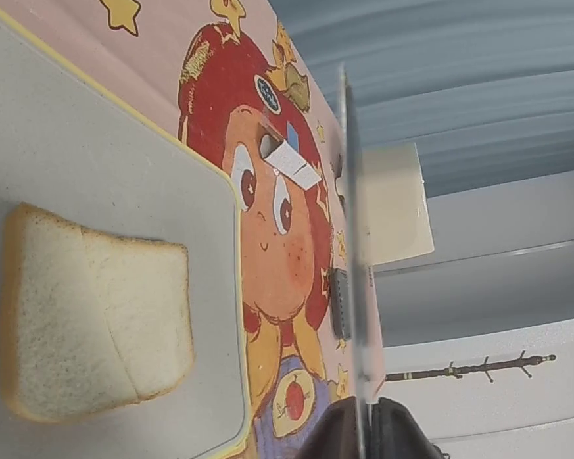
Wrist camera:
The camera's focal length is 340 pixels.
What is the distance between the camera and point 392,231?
That's 25.7 inches.
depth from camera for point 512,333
I'd say 56.7 inches.
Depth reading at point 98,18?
6.5 inches or so.
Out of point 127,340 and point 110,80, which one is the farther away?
Looks like point 110,80.
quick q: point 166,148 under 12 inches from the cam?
Yes.
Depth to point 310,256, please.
Estimated at 16.9 inches.
